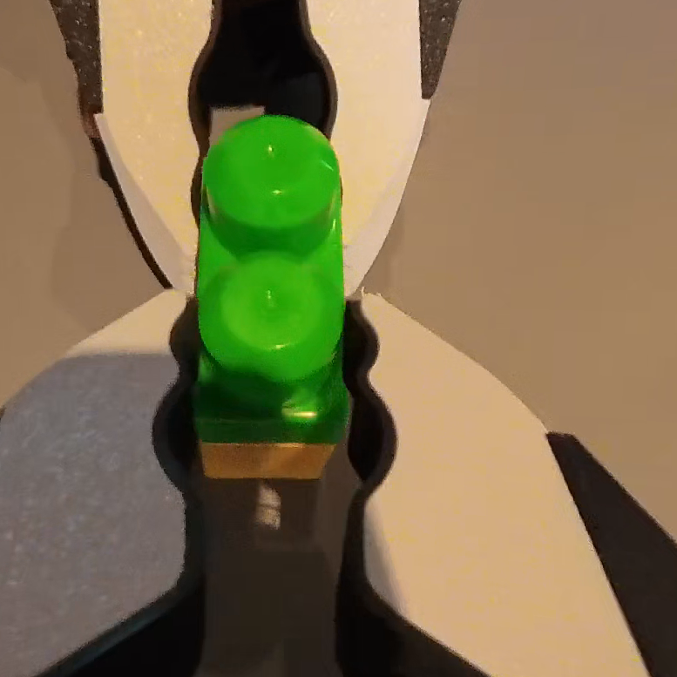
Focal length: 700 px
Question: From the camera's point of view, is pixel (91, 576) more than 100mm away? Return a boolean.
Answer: false

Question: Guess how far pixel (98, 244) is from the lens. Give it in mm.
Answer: approximately 208mm

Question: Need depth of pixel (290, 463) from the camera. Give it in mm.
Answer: approximately 168mm

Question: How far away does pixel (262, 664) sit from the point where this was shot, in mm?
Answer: approximately 172mm

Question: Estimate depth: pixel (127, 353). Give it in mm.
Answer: approximately 105mm

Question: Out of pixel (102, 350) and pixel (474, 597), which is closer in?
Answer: pixel (474, 597)

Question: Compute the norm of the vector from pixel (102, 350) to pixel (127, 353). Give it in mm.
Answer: approximately 4mm

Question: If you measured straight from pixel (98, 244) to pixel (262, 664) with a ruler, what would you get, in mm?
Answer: approximately 128mm

